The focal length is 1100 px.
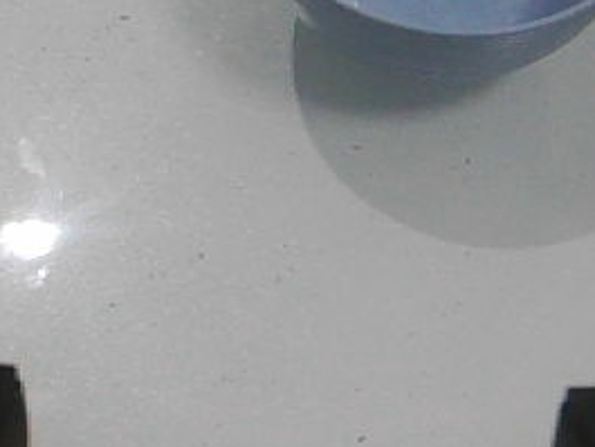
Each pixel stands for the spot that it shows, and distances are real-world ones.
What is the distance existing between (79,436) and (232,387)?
4.6 centimetres

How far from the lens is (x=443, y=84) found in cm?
38.9

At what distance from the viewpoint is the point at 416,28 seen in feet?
1.067

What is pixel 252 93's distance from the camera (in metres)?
0.384

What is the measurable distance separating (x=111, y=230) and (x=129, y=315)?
3.1 centimetres

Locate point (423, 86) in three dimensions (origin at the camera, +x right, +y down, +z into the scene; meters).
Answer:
(0.045, -0.049, 0.388)

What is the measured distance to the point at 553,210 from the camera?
14.29 inches

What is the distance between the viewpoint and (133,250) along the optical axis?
351mm

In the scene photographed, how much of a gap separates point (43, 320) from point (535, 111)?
7.10 inches

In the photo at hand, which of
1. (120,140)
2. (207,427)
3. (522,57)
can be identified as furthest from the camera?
(120,140)

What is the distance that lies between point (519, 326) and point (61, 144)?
6.38 inches

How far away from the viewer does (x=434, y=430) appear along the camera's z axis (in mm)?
324

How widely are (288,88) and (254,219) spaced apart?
5.5 cm

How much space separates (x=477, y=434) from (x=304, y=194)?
0.315 ft

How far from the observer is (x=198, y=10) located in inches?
15.87

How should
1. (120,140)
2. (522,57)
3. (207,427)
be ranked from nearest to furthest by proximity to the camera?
(207,427) → (522,57) → (120,140)

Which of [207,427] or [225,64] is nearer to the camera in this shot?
[207,427]

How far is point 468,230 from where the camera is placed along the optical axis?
14.11 inches

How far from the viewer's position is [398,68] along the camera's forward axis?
13.95 inches

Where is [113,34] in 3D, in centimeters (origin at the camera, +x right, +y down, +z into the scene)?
(-6.6, -6.8, 39.6)

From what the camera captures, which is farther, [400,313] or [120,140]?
[120,140]

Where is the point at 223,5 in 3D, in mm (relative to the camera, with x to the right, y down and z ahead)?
(-27, -80, 405)

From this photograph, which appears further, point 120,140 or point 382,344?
point 120,140
